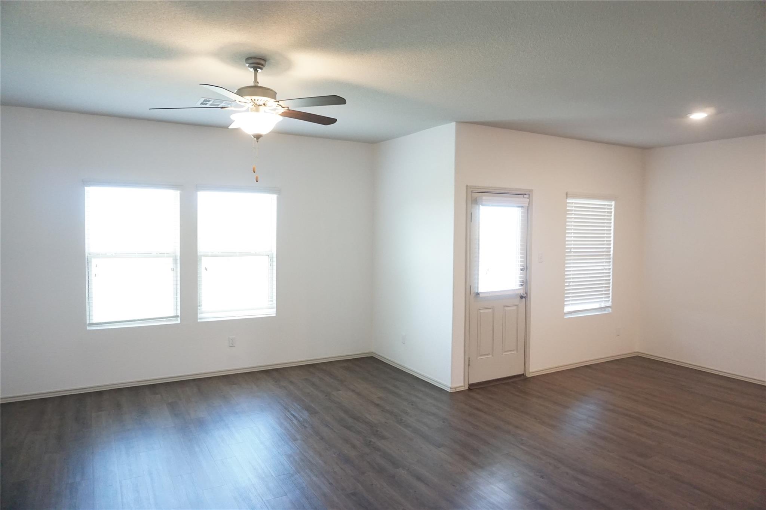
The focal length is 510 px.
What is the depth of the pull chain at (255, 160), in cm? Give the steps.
Opposite edges: (255, 137), (255, 182)
True size ~ 29.2 cm
Apparent size = 182 - 137 = 45 px
Depth = focal length * true size / apparent size = 510 * 29.2 / 45 = 330.9 cm
